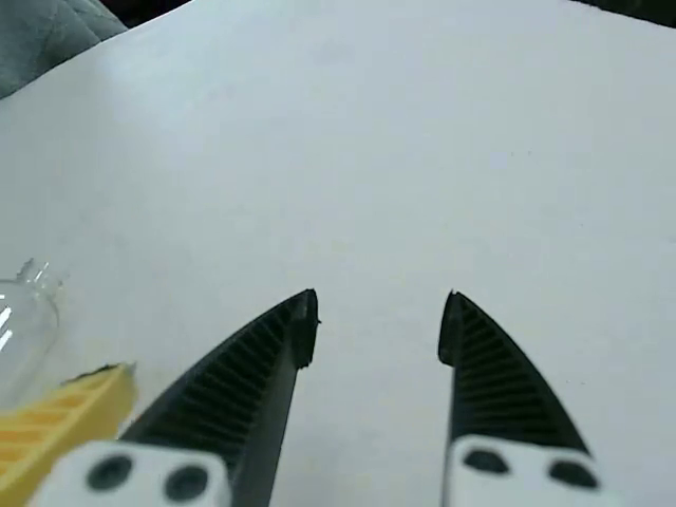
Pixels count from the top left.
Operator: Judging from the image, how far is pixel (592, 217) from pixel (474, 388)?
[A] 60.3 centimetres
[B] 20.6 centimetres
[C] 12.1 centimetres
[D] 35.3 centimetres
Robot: B
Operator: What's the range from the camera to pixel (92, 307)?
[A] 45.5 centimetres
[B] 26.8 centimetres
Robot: B
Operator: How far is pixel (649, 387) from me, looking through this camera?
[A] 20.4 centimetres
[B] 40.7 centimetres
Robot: A
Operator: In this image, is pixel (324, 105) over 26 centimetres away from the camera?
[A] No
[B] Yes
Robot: B
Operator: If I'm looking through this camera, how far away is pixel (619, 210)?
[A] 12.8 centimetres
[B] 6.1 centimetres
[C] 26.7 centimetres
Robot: C
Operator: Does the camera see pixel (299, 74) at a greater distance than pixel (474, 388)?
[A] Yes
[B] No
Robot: A
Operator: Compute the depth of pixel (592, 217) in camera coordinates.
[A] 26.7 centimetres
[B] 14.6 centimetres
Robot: A
